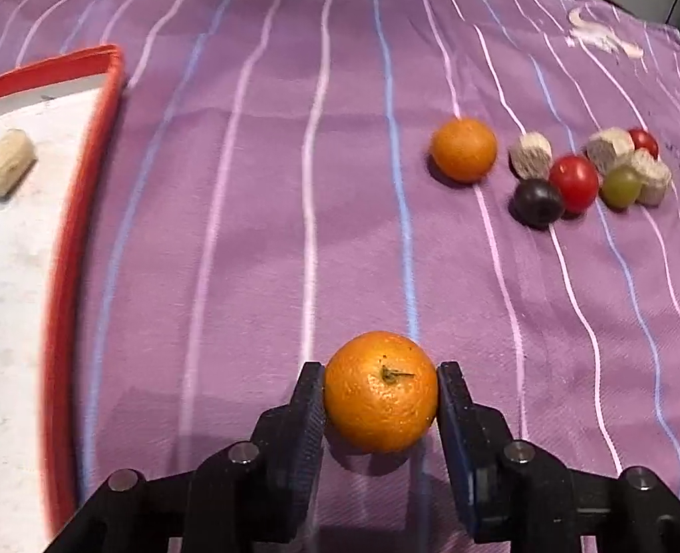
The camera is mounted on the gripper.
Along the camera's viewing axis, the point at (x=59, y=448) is 11.2 centimetres out.
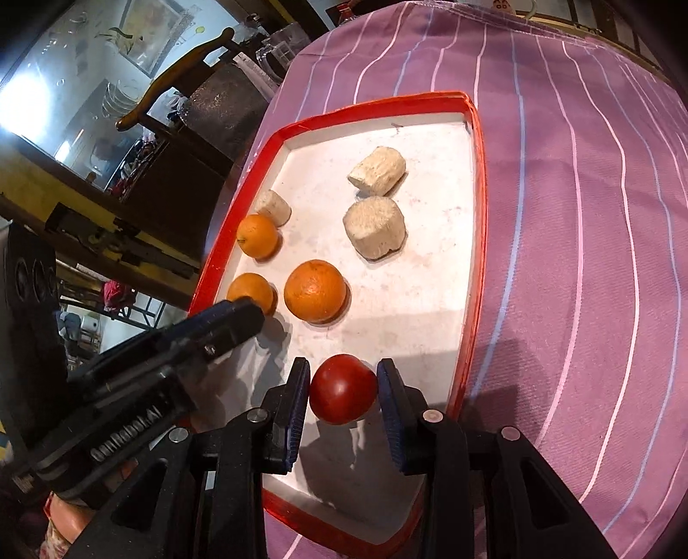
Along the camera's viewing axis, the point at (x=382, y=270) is 15.5 centimetres out.
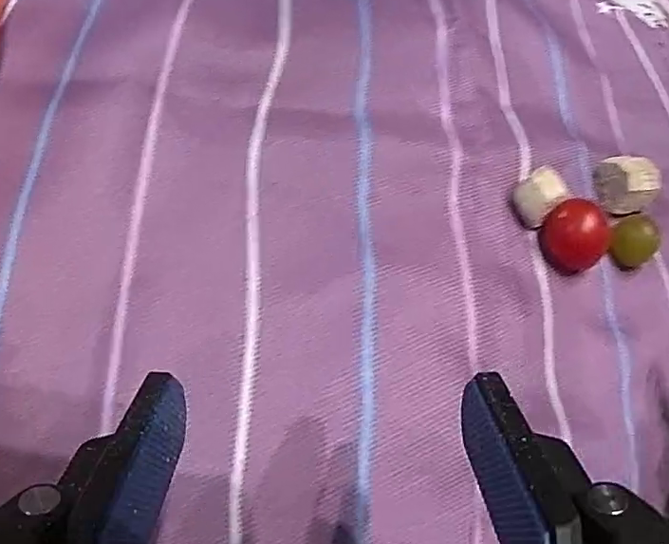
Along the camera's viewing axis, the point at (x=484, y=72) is 28.9 centimetres out.
